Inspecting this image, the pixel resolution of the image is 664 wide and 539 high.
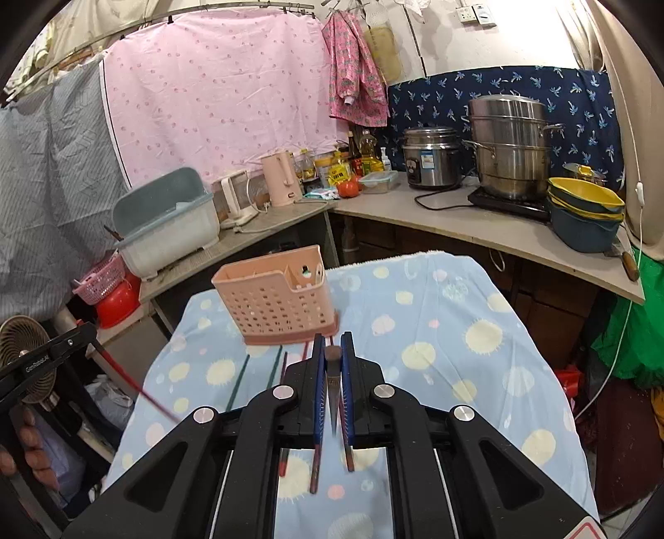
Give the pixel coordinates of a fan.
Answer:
(19, 337)

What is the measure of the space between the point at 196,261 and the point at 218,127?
0.633 m

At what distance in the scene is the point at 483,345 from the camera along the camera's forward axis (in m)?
0.332

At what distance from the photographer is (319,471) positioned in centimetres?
24.3

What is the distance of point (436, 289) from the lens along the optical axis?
0.470 metres

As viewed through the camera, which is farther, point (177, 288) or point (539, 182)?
point (177, 288)

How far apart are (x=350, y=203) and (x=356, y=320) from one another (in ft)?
2.219

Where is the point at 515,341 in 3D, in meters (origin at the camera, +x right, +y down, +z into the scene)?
(0.272, 0.094, 0.308)

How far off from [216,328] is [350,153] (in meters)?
1.131

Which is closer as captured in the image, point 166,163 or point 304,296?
point 304,296

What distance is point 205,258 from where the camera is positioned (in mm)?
782

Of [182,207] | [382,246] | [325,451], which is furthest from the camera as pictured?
[382,246]

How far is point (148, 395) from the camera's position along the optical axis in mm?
372

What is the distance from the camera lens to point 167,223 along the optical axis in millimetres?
716

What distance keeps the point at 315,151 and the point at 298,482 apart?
143.2 centimetres

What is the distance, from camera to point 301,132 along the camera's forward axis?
1.208 m

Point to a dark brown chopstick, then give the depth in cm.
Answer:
(332,357), 10.4 cm

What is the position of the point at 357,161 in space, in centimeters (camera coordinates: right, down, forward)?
(12.4, -62.2, 126.7)

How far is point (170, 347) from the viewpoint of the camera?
1.638 feet
